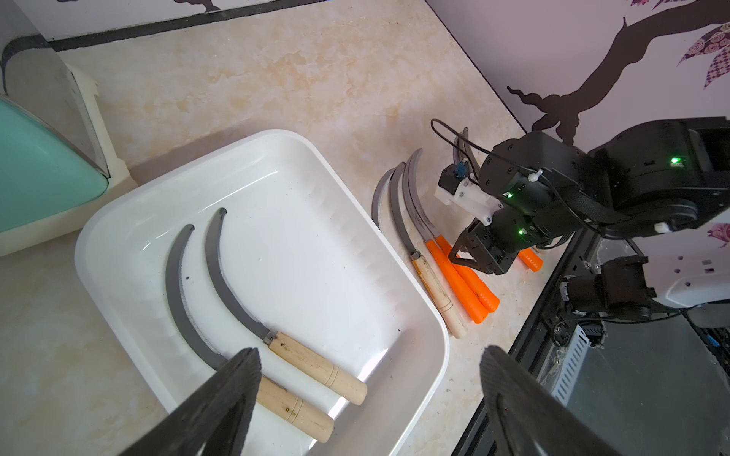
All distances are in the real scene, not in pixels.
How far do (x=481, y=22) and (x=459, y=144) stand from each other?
1.228 ft

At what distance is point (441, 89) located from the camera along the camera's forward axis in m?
0.58

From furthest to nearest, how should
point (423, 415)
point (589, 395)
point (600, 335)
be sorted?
1. point (600, 335)
2. point (589, 395)
3. point (423, 415)

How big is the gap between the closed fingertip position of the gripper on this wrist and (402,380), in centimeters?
26.8

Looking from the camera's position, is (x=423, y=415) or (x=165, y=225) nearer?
(x=165, y=225)

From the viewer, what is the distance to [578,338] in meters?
0.49

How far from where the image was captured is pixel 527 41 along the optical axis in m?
0.62

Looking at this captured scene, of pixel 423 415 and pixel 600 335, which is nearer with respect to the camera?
pixel 423 415

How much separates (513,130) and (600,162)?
427 millimetres

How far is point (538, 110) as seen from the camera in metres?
0.67

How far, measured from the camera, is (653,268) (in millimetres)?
383

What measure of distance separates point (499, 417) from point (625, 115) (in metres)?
0.76

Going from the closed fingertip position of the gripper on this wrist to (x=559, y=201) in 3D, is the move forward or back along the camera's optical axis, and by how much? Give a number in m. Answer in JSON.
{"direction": "forward", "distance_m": 0.149}

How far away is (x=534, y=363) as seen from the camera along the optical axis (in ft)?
1.43

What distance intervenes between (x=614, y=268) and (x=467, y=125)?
0.36 m

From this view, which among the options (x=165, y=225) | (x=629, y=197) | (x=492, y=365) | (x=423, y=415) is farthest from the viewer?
(x=423, y=415)

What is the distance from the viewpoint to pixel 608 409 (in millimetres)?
464

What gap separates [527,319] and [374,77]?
20.40 inches

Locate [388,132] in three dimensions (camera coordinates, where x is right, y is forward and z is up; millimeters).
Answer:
(38, 477, 149)

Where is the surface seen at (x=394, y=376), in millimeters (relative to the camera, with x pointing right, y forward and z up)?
(35, 331, -192)

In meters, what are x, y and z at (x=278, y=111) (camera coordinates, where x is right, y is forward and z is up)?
(-0.142, 0.406, 0.158)

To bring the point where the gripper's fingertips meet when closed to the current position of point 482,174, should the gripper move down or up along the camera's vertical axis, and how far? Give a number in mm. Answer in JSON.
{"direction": "up", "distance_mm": 95}

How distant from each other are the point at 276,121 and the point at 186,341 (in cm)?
29.8

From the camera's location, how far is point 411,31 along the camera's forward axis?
60.1 centimetres

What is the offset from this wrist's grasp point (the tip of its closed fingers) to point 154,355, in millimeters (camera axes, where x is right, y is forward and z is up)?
(-196, 139, -68)

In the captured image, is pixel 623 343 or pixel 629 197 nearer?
pixel 629 197

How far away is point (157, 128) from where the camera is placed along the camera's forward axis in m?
0.33
